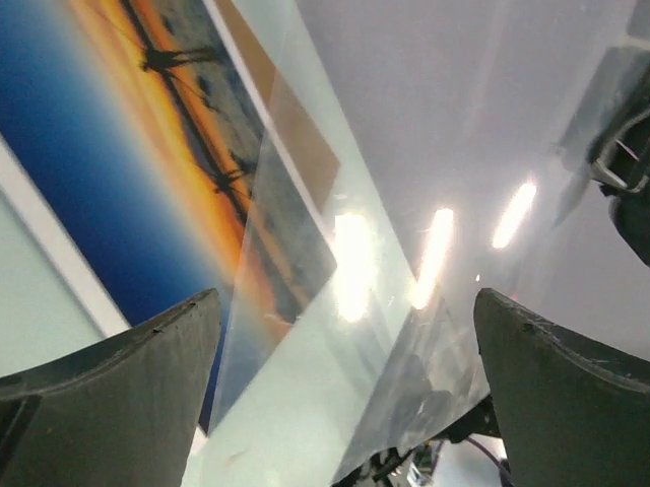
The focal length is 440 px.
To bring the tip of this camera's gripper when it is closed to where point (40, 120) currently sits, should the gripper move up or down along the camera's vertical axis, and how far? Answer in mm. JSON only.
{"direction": "up", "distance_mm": 99}

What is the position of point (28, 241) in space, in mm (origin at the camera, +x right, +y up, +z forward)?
(-175, 1, 268)

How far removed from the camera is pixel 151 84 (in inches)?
14.82

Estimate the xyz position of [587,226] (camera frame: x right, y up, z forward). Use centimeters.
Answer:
(43.4, 2.8, 69.3)

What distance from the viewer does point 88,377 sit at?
3.12 inches

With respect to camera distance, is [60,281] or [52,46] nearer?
[60,281]

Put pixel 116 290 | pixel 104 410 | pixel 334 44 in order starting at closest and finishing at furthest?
pixel 104 410 < pixel 116 290 < pixel 334 44

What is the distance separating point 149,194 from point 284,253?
0.161 metres

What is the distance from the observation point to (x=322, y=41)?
67.2 cm

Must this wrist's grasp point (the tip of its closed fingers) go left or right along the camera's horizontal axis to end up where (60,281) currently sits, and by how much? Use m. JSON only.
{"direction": "left", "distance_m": 0.170}

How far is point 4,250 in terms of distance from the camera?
25.7 centimetres

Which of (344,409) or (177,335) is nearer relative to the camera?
(177,335)

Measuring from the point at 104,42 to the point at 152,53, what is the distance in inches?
1.81

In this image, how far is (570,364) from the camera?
3.21 inches

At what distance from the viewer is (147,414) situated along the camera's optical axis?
99mm

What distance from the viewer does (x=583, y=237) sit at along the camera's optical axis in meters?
0.704

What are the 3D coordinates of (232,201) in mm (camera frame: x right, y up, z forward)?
(-88, 40, 423)

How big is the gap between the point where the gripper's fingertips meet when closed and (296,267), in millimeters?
333

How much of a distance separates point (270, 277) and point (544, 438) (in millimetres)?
362

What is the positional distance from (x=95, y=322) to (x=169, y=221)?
99mm

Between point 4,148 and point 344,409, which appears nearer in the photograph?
point 4,148

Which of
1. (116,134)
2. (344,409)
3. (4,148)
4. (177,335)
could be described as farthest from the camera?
(344,409)

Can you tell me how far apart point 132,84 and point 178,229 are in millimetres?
123

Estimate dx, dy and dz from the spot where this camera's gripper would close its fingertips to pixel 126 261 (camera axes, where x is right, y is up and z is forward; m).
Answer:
(-0.147, 0.007, 0.167)

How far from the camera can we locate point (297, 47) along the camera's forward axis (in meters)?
0.616

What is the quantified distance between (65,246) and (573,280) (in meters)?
0.753

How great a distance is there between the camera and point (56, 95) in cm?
30.5
